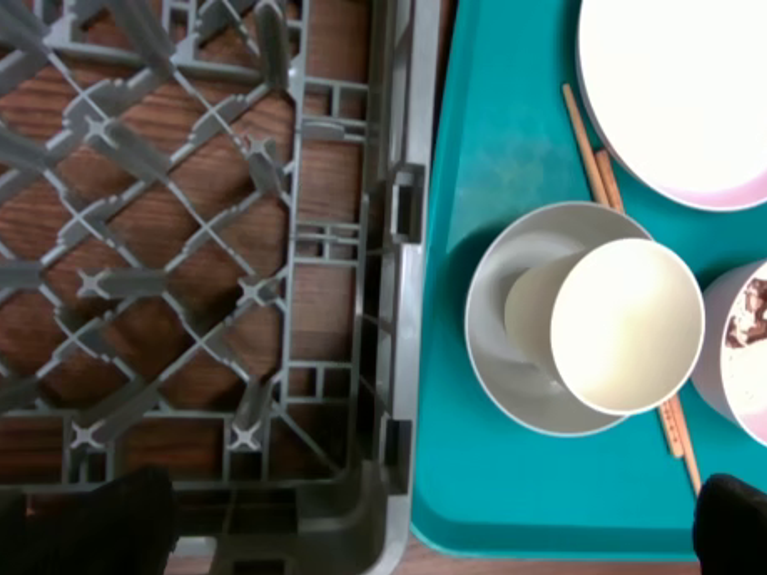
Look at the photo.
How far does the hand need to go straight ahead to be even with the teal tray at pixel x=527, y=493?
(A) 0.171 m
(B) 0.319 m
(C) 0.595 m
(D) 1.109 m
A
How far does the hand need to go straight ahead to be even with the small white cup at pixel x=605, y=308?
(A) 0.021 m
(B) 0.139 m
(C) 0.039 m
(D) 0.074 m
B
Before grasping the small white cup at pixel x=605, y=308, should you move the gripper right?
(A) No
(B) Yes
B
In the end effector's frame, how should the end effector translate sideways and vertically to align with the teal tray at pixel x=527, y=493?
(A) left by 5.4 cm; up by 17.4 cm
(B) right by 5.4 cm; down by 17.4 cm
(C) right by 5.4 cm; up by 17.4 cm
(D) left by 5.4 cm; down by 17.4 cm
B
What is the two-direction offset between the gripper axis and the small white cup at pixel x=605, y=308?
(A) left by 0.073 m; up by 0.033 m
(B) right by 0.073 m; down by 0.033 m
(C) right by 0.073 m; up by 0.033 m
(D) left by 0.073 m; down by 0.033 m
B
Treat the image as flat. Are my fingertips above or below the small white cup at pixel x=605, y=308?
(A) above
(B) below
B
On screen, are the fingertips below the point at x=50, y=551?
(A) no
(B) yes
A
